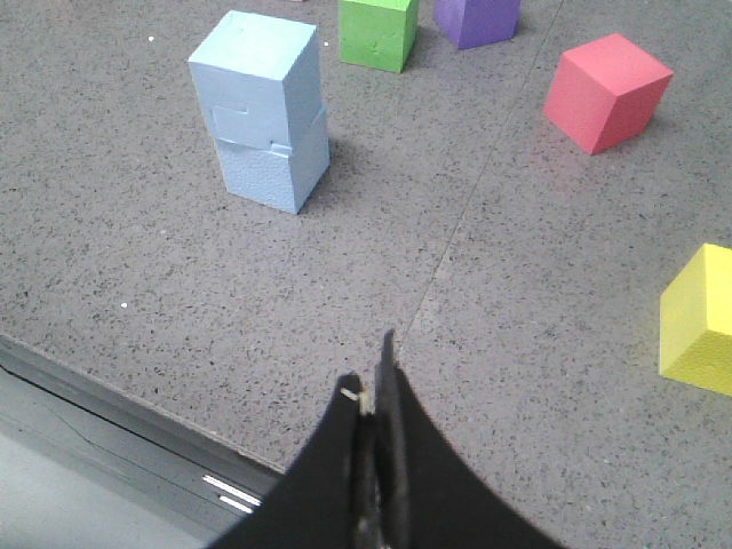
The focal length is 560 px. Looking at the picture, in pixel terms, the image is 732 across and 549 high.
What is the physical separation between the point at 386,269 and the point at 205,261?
0.127m

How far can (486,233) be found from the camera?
0.414 meters

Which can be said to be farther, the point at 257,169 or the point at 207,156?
the point at 207,156

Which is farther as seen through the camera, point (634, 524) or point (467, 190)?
point (467, 190)

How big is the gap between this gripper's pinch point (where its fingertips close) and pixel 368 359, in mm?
238

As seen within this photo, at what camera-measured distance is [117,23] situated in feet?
1.848

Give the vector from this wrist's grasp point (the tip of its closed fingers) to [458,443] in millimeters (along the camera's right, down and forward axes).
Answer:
(52, 72, 207)

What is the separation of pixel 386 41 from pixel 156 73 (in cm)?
21.1

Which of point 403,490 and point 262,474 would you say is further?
point 262,474

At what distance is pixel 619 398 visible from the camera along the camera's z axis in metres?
0.341

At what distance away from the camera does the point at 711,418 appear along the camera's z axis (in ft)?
1.100

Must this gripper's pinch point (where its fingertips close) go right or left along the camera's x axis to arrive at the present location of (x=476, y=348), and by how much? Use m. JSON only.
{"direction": "right", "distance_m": 0.069}

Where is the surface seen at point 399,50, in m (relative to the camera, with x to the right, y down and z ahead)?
(0.033, -0.188, 0.505)

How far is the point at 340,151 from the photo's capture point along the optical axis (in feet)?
1.517

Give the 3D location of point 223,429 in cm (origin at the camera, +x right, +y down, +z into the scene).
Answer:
(-8.0, 9.6, 32.5)

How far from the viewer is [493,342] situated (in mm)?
361

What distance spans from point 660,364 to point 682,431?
0.138 feet

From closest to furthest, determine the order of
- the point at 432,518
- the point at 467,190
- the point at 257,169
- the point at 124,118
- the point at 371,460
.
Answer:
the point at 432,518, the point at 371,460, the point at 257,169, the point at 467,190, the point at 124,118

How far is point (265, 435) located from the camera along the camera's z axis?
324 mm

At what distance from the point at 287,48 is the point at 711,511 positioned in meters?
0.355

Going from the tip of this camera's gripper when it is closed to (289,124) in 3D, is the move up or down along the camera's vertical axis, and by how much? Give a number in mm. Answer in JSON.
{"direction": "up", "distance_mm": 118}

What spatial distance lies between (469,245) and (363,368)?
12.5 cm

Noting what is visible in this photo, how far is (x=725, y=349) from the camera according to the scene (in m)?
0.310

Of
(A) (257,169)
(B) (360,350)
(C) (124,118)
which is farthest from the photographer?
(C) (124,118)

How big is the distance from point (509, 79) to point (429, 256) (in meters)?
0.223

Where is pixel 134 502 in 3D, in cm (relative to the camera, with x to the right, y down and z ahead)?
(-43.2, 45.7, 107.7)

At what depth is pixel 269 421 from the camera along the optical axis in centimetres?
32.8
